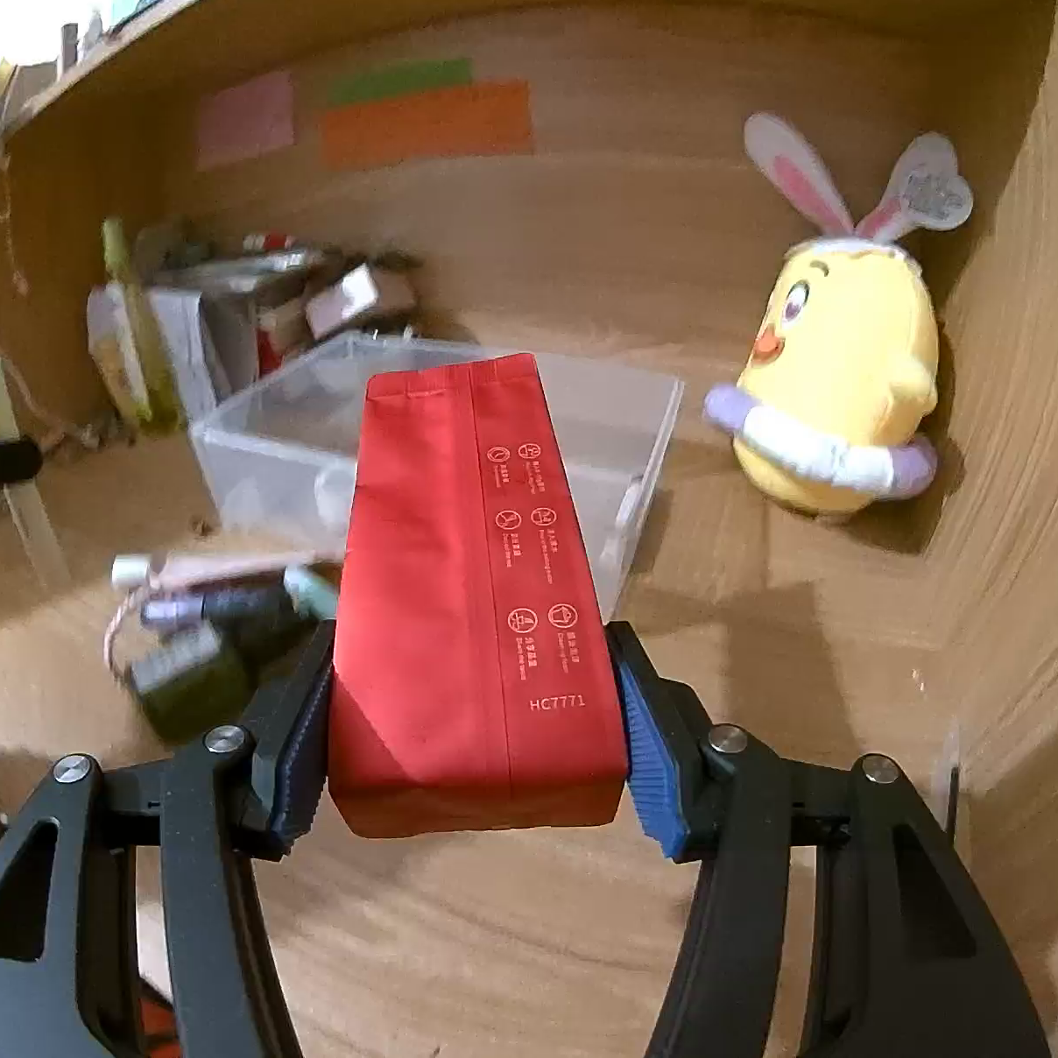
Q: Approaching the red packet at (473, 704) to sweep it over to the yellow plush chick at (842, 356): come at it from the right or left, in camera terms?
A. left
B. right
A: A
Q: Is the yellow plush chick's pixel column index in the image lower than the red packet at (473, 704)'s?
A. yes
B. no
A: B
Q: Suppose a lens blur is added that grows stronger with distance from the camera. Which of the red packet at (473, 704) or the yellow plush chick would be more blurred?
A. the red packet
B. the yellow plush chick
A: B
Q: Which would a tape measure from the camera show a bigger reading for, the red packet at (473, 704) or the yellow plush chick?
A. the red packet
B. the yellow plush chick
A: B
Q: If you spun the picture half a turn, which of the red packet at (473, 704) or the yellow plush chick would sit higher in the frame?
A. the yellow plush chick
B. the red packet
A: B
